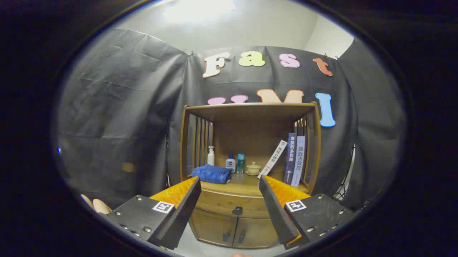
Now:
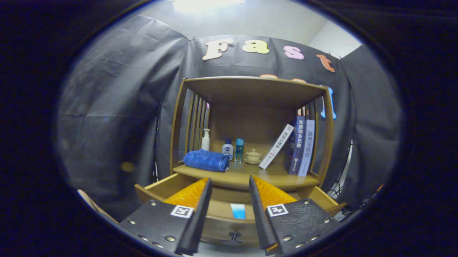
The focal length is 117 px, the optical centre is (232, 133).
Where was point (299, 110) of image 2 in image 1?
[295, 122]
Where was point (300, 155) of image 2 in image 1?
[292, 167]
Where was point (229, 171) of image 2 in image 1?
[230, 183]
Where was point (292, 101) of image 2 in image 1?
[286, 117]
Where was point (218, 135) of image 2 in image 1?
[222, 150]
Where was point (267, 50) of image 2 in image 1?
[262, 61]
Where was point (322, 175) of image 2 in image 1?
[311, 185]
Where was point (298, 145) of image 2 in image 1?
[290, 159]
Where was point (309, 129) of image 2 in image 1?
[300, 144]
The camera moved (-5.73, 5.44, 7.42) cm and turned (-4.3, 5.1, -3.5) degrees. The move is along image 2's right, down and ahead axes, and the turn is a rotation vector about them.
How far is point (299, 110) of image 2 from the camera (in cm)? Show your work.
Same point in image 1: (295, 122)
Lens distortion: too large to triangulate
Estimated depth ≈ 58.1 cm
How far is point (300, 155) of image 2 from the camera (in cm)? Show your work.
Same point in image 1: (292, 167)
Lens distortion: too large to triangulate
Estimated depth ≈ 39.6 cm
